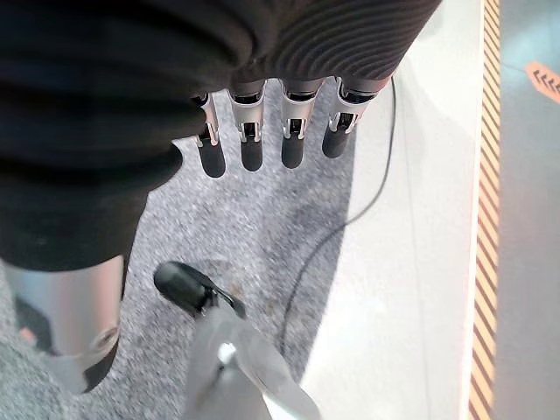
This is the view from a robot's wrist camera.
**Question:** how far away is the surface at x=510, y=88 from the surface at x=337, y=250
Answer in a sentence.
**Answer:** The straight-line distance between the surface at x=337, y=250 and the surface at x=510, y=88 is 1.070 m.

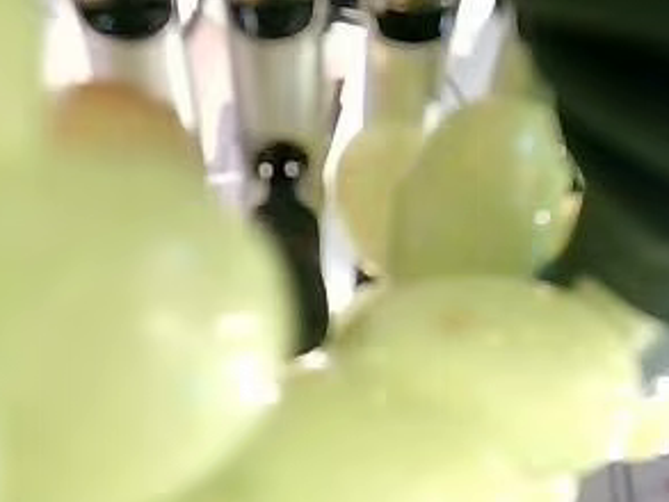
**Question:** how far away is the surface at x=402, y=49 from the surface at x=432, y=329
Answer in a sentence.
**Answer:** The straight-line distance between the surface at x=432, y=329 and the surface at x=402, y=49 is 0.060 m.

